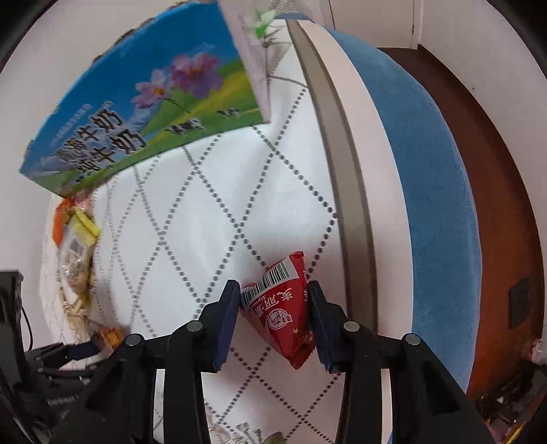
Seen from the camera, which is farther off, the surface at (98, 179) or the surface at (295, 246)?
the surface at (98, 179)
Measure the straight-line distance from the surface at (98, 179) to the surface at (291, 166). (in cm)
25.8 centimetres
What's the z-distance of the surface at (262, 314) from the camera (cm)?
10.2 centimetres
the depth at the surface at (121, 100) (cm)?
11.1 centimetres
